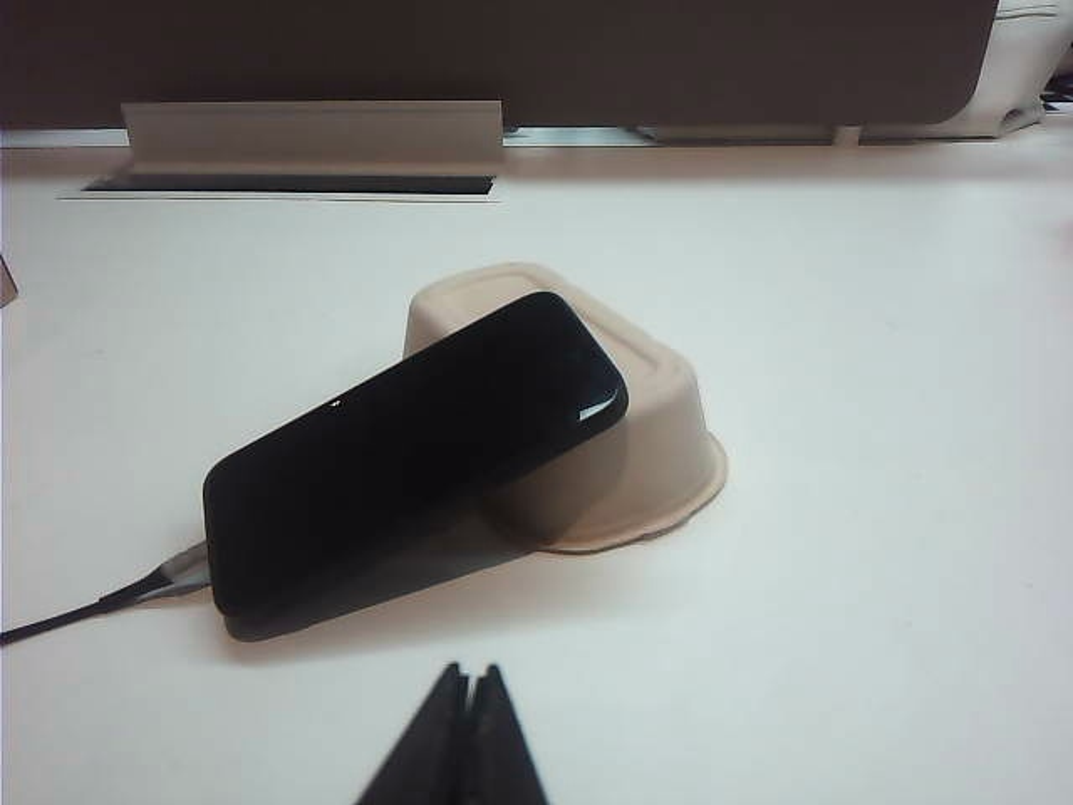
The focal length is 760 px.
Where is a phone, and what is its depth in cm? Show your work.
Position in the image: (319, 502)
Endpoints: (210, 565), (599, 346)
Apparent size = sqrt((599 - 210)^2 + (565 - 346)^2) = 446 px
Physical size: about 16.2 cm
Depth = focal length * physical size / apparent size = 760 * 16.2 / 446 = 27.6 cm
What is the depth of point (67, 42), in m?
0.717
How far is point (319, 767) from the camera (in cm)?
22.8
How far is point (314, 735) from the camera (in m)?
0.237
